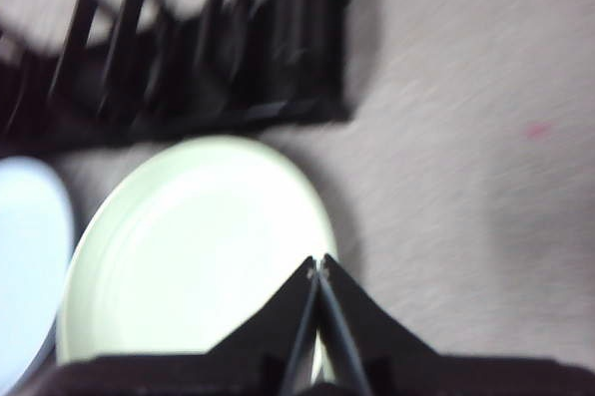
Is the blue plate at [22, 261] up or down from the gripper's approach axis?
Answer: down
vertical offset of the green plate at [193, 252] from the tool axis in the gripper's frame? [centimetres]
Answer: down 8.8
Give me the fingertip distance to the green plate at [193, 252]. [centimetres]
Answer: 20.2
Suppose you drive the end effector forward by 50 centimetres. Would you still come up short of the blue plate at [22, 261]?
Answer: no
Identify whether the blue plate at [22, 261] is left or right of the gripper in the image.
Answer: left
